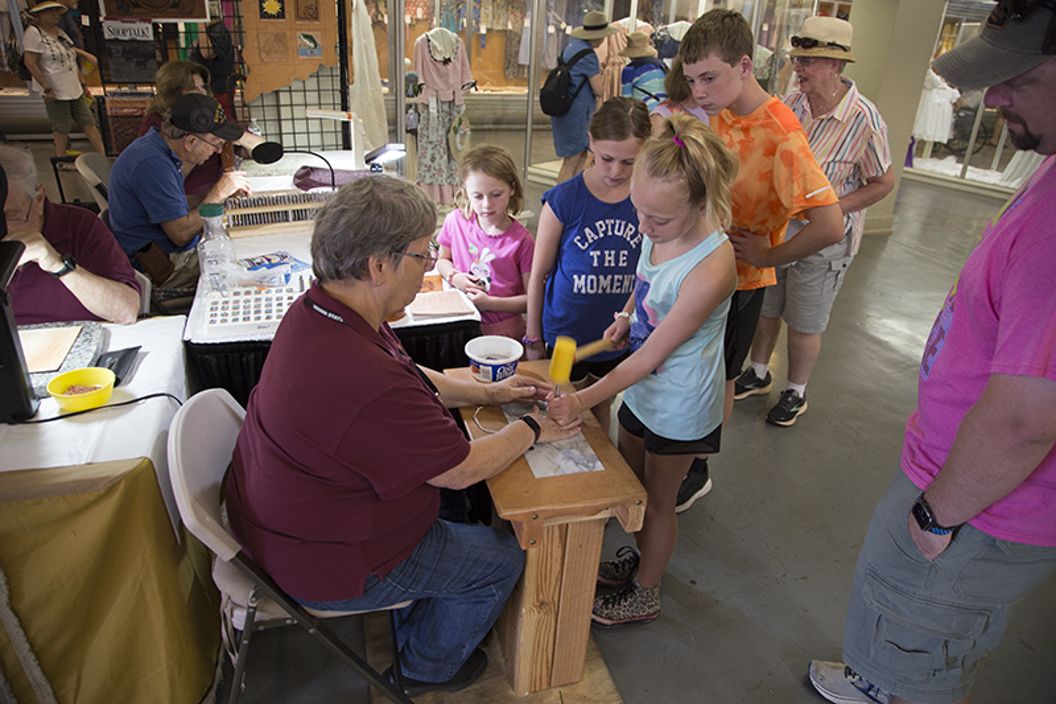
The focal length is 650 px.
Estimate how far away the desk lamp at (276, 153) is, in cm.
287.7
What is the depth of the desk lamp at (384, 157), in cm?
297.7
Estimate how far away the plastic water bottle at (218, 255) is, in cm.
257.0
